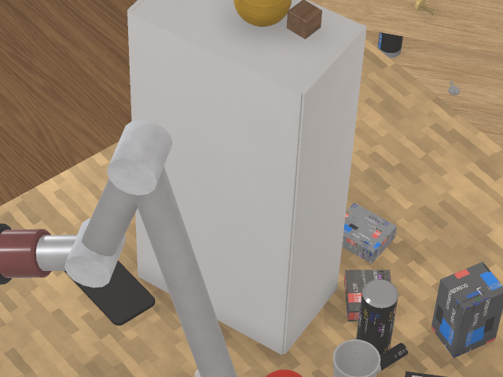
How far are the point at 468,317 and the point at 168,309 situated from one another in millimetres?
465

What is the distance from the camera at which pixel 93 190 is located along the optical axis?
2592 mm

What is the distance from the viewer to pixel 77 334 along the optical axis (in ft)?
7.849

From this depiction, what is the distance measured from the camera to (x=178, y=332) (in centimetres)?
240.1

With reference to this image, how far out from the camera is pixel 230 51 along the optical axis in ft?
6.606

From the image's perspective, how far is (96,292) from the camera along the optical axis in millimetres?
2438

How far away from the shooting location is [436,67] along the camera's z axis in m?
3.603

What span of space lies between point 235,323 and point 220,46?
0.545 m

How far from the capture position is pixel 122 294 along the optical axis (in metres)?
2.437

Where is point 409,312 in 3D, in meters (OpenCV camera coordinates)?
(0.248, 0.194, 2.440)

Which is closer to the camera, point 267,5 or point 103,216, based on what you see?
point 103,216

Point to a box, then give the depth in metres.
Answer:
[468, 309], 2.298 metres

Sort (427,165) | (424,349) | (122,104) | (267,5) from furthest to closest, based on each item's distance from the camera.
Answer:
(122,104) → (427,165) → (424,349) → (267,5)

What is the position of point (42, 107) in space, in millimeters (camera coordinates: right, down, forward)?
(-503, -194, 3749)

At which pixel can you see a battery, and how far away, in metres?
(392, 356), 2.359 metres

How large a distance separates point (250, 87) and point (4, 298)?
0.646m

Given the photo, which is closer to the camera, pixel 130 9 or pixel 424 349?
pixel 130 9

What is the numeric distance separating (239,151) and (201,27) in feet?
0.601

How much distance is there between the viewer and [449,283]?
2324mm
